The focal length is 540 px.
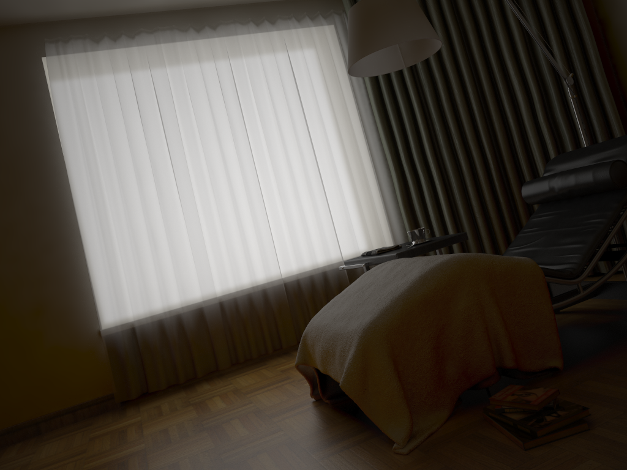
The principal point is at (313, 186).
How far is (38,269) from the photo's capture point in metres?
3.24

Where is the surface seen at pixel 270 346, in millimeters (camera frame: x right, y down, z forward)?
(-280, 1035, 3504)

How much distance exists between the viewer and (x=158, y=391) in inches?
134

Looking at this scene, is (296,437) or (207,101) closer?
(296,437)

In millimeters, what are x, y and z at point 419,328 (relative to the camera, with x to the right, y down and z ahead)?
(367, 493, 1869)

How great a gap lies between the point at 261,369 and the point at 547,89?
2.56 m

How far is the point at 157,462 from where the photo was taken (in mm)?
2145

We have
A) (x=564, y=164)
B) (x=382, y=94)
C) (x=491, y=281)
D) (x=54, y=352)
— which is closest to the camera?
(x=491, y=281)

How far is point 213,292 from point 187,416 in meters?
0.89

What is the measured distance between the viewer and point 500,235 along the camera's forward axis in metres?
3.65

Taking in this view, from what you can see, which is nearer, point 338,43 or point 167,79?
point 167,79

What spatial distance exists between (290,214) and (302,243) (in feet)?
0.73

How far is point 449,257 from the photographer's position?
2.02 m

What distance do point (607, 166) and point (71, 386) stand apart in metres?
3.11

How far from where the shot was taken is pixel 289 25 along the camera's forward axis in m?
3.95

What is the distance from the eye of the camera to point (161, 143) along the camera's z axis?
353cm

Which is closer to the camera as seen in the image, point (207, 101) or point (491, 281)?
point (491, 281)

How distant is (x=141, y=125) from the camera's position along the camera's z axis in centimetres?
351

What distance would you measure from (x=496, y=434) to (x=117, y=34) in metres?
3.25

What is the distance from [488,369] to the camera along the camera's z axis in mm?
1883

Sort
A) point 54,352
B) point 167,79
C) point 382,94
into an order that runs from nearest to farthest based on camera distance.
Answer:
point 54,352 < point 167,79 < point 382,94

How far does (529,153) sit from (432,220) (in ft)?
2.61

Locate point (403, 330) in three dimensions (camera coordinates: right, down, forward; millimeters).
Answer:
(307, 492, 1849)
